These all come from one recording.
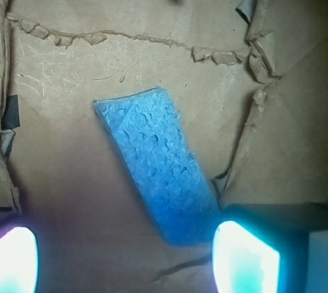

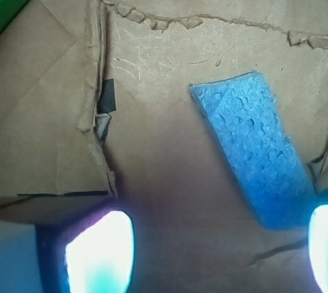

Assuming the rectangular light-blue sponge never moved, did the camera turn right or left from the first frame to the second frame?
Left.
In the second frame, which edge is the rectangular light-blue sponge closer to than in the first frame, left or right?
Right.
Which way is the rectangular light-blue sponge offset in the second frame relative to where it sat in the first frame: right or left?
Right.
